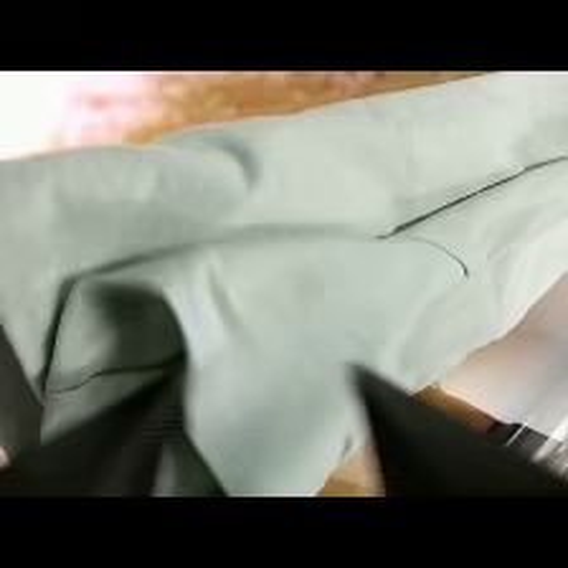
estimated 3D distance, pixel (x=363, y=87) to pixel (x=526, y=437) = 48 centimeters
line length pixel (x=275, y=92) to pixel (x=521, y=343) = 38 centimeters
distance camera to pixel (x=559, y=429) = 68 centimeters
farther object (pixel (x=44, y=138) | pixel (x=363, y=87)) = pixel (x=363, y=87)
